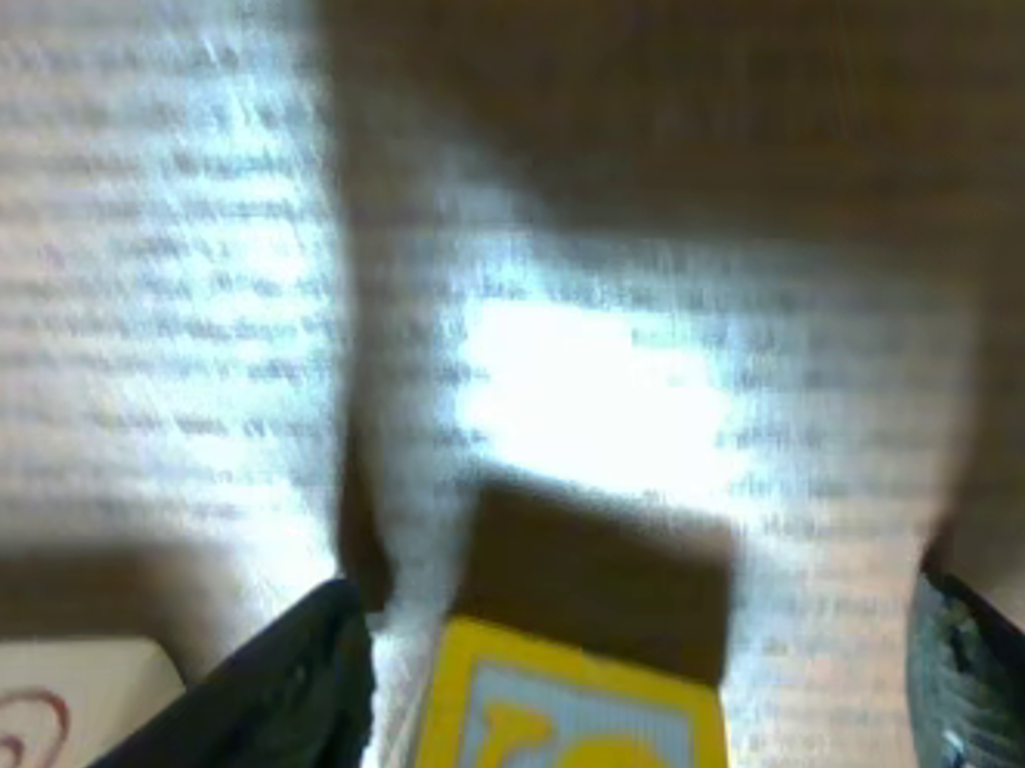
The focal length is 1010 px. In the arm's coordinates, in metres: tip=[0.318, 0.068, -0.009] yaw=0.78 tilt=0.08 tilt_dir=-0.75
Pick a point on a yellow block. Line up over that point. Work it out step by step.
Yellow block: at (574, 744)
Where the gripper would land: (620, 625)
Offset right in the picture ≈ -0.004 m
Offset up in the picture ≈ -0.004 m
Picture right, in the arm's axes = (cos(yaw), sin(yaw)) = (cos(0.78), sin(0.78)) = (0.711, 0.703)
Picture up, in the arm's axes = (-sin(yaw), cos(yaw)) = (-0.703, 0.711)
Move = offset right × picture right + offset up × picture up = -0.004 × (0.711, 0.703) + (-0.004) × (-0.703, 0.711) = (0.000, -0.006) m
Target = tip + move = (0.318, 0.068) + (0.000, -0.006) = (0.318, 0.062) m
Distance to move = √(0.000² + (-0.006)²) = 0.006 m
Lined up before moving (within 0.02 m)? 0.006 < 0.02, so yes
